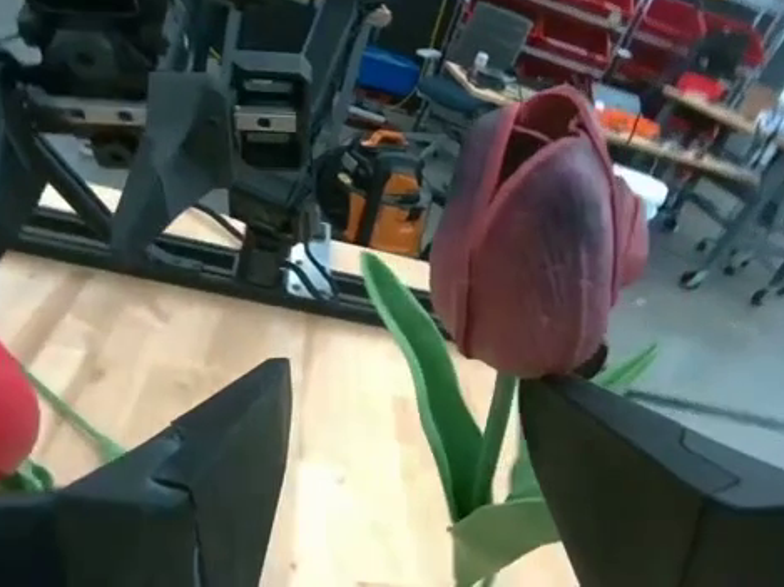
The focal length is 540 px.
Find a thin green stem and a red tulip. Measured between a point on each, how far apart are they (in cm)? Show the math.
Thin green stem: at (507, 383), depth ≈ 10.9 cm
Red tulip: at (540, 238), depth ≈ 8.9 cm
Gap across the image ≈ 2.8 cm
Depth gap = 10.9 − 8.9 = 2.0 cm
Distance = √(gap across the image² + depth gap²) = √(2.8² + 2.0²) = 3.4 cm
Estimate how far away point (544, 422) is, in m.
0.093
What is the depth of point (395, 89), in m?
3.594
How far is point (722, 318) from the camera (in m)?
3.094
